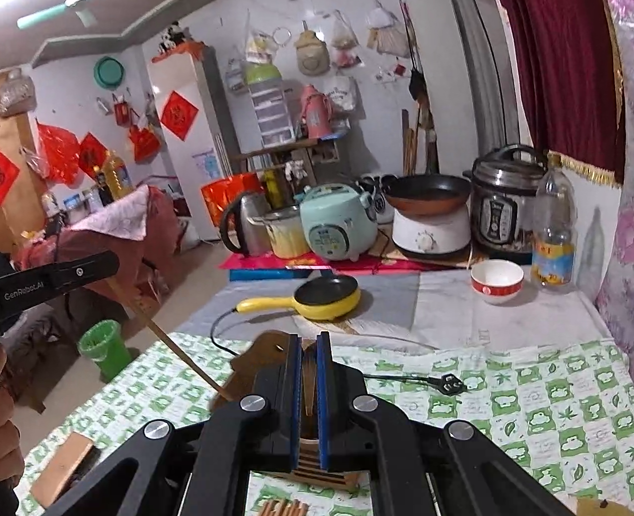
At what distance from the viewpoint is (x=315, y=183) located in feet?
6.60

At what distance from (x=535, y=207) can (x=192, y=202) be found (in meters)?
2.64

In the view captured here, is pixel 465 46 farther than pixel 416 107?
No

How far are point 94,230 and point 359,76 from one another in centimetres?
203.7

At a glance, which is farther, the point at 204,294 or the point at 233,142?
the point at 233,142

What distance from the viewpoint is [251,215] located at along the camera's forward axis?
104.3cm

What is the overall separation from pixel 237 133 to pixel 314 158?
0.87 m

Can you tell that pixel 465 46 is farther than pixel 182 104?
No

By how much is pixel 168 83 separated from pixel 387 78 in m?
1.74

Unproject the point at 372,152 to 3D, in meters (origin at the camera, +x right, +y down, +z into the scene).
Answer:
(0.436, -0.818, 2.277)

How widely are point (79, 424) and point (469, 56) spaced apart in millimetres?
2557

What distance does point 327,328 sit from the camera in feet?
2.10

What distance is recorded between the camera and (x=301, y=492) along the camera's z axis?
0.946 ft

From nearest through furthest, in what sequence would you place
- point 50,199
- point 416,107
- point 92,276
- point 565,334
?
1. point 92,276
2. point 565,334
3. point 50,199
4. point 416,107

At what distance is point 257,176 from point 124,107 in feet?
5.70

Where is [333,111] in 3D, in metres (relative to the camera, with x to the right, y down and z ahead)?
(0.121, -1.052, 2.033)

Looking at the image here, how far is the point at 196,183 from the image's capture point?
8.125 ft

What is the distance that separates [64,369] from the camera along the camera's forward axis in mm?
1386

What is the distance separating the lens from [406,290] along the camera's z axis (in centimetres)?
71.2

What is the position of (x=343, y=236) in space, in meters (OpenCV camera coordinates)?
(0.071, -0.057, 0.829)

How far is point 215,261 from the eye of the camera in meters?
2.35

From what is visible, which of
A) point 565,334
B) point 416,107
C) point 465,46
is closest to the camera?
point 565,334

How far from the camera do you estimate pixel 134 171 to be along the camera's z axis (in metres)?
2.52
